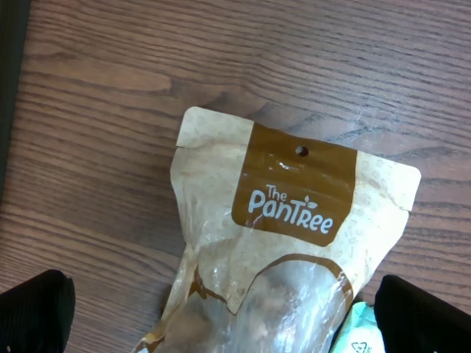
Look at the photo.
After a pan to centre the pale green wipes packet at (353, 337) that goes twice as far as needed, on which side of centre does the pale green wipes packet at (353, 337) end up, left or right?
Left.

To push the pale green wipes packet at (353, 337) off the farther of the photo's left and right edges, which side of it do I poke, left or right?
Right.

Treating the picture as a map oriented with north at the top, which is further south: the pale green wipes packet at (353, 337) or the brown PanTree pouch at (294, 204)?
The pale green wipes packet.

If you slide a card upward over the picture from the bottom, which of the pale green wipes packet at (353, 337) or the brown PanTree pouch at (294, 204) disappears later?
The brown PanTree pouch.

